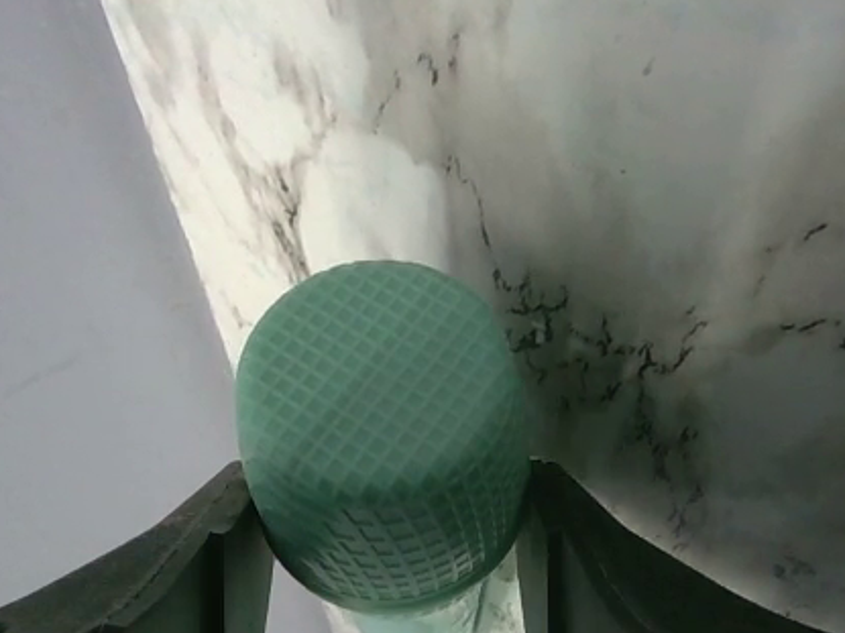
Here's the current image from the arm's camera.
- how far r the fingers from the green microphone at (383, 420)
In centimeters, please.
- approx. 4.4cm
